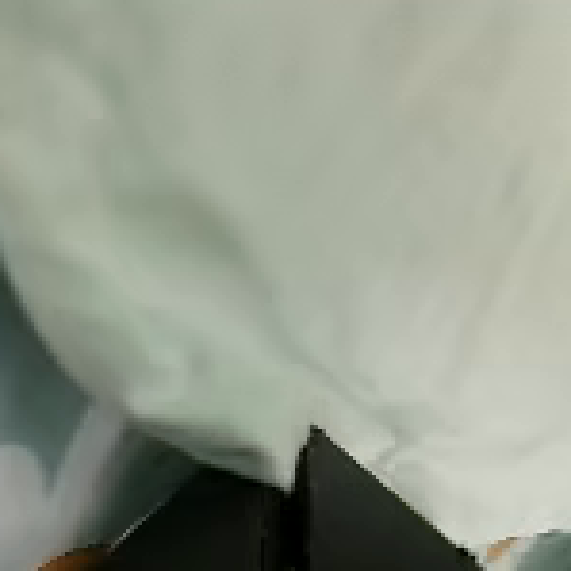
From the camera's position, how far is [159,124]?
0.162 meters

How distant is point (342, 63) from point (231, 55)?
0.031m

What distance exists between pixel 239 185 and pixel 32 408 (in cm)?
5.9

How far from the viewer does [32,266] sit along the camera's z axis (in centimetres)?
15.8

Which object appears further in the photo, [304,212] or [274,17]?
[304,212]

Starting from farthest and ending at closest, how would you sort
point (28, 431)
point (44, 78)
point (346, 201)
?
1. point (346, 201)
2. point (28, 431)
3. point (44, 78)

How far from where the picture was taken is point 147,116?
15.9 centimetres

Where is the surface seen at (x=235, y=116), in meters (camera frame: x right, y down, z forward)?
(-0.009, -0.032, 0.173)

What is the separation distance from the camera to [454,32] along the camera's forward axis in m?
0.208

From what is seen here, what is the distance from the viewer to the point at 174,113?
163mm

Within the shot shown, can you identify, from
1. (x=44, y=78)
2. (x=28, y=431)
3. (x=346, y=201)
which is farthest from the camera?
(x=346, y=201)

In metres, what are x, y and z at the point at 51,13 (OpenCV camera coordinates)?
(-0.034, -0.040, 0.136)

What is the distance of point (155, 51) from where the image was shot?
15.2 centimetres

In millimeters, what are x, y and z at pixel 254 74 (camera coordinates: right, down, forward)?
(-6, -39, 171)

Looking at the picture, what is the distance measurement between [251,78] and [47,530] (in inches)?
4.16

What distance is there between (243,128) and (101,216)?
3.3cm

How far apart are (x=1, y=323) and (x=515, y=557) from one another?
40.4 cm

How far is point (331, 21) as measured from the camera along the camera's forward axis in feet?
0.581

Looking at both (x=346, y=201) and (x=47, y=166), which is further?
(x=346, y=201)

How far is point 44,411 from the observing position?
17.8 centimetres

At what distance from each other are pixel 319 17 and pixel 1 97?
6.5 cm

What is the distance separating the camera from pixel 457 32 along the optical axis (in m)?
0.209
